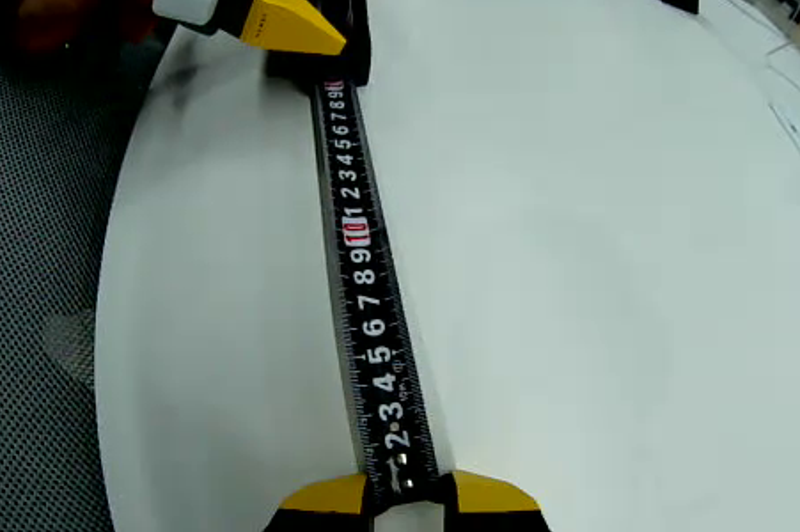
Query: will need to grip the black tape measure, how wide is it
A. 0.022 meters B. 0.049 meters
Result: A. 0.022 meters
